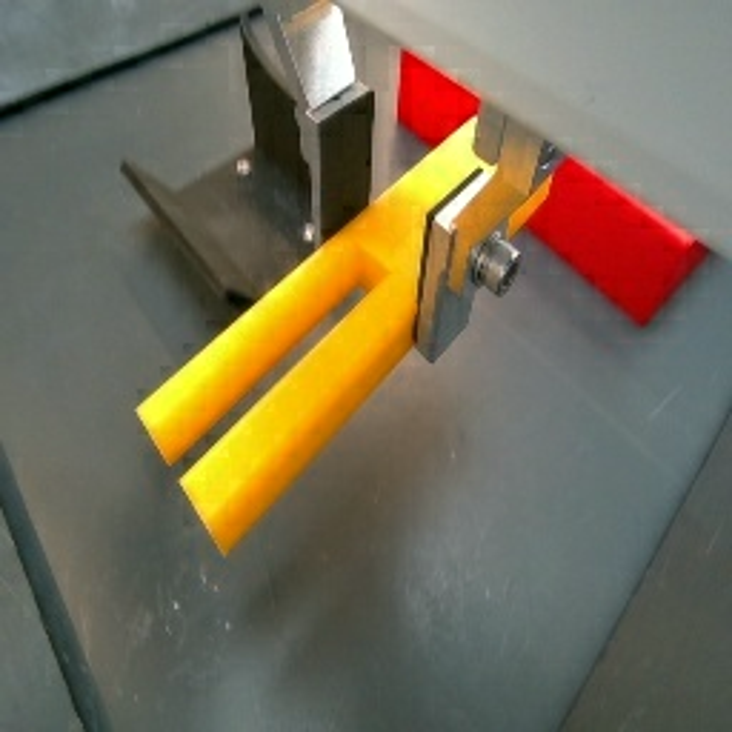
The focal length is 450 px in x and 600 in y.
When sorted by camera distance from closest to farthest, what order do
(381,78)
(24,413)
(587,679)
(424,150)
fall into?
1. (587,679)
2. (24,413)
3. (424,150)
4. (381,78)

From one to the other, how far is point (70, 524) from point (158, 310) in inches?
4.14

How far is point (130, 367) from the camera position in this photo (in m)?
0.251

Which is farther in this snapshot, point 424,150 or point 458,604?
point 424,150

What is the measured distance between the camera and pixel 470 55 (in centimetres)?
6.6

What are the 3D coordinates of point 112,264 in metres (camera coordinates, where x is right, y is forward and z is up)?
(-0.160, 0.291, 0.051)

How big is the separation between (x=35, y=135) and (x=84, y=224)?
111mm

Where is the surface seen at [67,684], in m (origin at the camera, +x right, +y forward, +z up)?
(-0.113, 0.173, -0.092)

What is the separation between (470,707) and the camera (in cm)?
17.5

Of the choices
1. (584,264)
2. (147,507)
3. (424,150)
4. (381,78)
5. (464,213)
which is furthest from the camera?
(381,78)

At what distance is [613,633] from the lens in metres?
0.189

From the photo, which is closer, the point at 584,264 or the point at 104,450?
the point at 104,450

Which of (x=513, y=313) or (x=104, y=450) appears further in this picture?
(x=513, y=313)

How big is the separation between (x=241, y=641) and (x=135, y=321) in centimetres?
16.0

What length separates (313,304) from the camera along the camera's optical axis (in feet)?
0.452

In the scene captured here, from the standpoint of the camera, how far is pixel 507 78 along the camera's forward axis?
63 millimetres

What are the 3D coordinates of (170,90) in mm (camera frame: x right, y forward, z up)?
(-169, 401, 189)

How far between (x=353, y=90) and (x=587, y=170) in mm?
192

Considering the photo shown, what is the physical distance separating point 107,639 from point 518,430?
205mm

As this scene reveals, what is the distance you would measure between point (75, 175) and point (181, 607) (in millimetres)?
275

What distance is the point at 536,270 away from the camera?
0.971ft

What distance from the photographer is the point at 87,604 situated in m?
0.191

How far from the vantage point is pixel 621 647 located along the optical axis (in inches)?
6.87
